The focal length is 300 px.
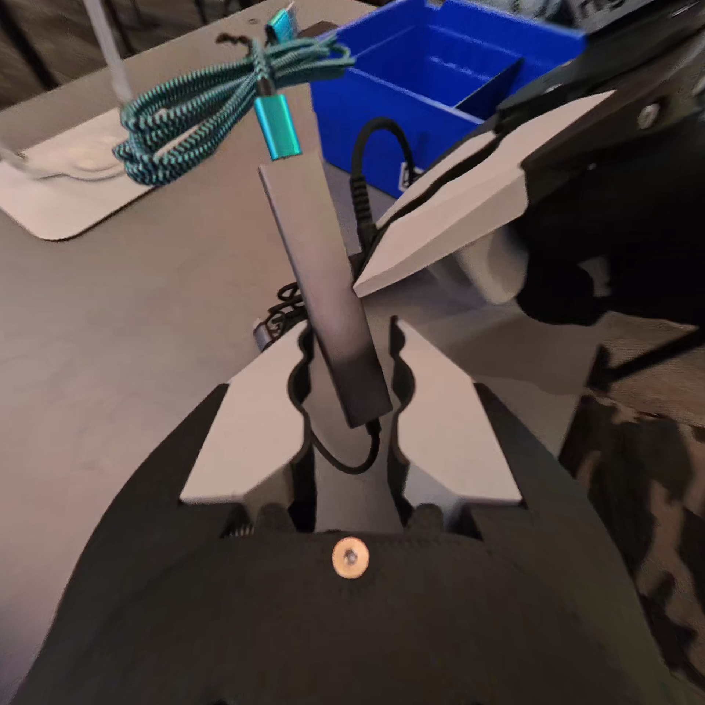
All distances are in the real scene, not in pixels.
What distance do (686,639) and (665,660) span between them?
0.80 inches

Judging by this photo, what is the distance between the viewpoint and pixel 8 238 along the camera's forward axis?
29.6cm

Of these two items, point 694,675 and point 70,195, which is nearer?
point 694,675

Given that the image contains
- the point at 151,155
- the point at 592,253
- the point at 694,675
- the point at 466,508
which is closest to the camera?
the point at 466,508

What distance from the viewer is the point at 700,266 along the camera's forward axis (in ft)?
0.416

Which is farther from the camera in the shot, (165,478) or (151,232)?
(151,232)

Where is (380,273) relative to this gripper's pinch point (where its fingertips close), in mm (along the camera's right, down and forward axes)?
(10, -13, -45)

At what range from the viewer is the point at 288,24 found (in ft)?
0.337

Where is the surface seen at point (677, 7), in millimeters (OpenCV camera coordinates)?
(119, -126, 108)

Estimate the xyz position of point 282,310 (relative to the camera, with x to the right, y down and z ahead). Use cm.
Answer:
(-6.1, -3.6, 25.7)

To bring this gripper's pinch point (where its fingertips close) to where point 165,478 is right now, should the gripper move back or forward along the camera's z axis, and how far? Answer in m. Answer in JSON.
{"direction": "back", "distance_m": 0.086}

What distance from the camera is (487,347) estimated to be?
253 millimetres

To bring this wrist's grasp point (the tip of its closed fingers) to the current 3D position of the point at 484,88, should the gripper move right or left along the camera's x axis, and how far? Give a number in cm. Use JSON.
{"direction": "right", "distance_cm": 13.0}

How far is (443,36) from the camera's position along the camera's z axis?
1.172ft

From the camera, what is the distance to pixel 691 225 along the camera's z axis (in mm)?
120

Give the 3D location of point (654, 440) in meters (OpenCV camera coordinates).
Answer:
(0.287, 0.083, 0.280)

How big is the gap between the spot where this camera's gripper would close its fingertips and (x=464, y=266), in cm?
5.9

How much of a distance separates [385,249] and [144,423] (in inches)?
8.64

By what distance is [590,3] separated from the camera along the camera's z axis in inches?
4.95

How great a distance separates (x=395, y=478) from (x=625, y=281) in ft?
0.506

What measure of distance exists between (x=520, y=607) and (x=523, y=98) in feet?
0.596

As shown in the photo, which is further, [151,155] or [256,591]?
[151,155]

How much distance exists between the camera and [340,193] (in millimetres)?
338

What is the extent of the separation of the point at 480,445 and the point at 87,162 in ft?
1.583

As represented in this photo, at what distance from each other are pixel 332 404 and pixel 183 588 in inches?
7.19

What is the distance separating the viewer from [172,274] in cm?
28.0

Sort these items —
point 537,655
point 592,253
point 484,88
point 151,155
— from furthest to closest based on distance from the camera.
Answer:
point 484,88 → point 592,253 → point 151,155 → point 537,655
